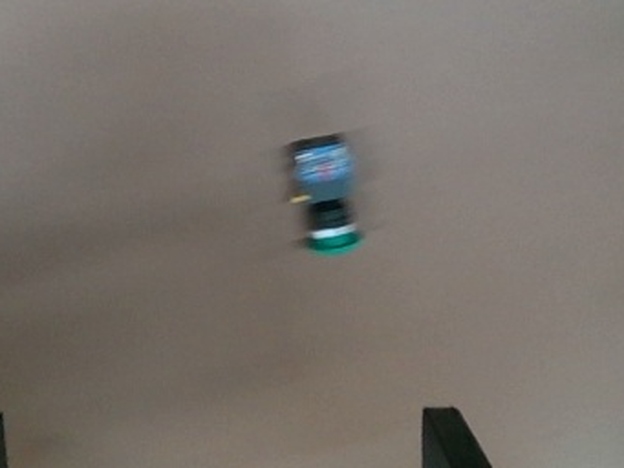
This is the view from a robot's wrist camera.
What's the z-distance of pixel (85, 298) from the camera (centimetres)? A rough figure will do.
The estimated depth of pixel (85, 298) from the camera is 53 centimetres.
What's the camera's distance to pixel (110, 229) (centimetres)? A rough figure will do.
The z-distance from the camera to pixel (110, 229) is 51 centimetres.
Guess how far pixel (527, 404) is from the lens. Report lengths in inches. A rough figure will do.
In this image, the depth of pixel (527, 404) is roughly 23 inches.
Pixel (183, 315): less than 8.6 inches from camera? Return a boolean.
False
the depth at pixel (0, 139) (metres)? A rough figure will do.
Pixel (0, 139) appears at a camera distance of 0.48 metres.
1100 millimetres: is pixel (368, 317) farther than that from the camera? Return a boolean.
False
